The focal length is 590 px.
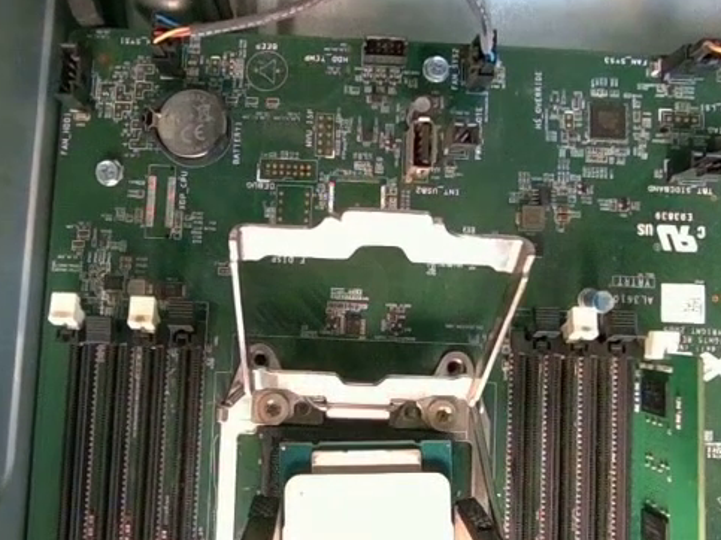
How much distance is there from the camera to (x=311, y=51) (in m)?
0.17

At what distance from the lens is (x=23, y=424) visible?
0.16m

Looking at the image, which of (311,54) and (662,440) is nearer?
(662,440)

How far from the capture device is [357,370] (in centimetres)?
16.9

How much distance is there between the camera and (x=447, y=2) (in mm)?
194

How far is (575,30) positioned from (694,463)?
13.6 cm

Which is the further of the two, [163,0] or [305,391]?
[163,0]

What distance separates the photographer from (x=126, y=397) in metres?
0.16

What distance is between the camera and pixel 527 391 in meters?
0.17

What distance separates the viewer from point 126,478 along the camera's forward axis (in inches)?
6.29

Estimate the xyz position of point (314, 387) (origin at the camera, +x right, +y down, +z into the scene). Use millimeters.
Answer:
(-13, 31, 158)

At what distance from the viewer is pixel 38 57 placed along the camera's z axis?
15.8 cm

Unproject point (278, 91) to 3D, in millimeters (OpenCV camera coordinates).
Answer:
(-24, -53, 173)

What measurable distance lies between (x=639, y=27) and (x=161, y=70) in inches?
6.06

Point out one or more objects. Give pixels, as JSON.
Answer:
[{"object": "cpu cover", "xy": [372, 237]}]

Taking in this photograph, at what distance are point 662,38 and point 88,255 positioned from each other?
0.19 metres

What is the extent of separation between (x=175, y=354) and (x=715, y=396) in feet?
0.51
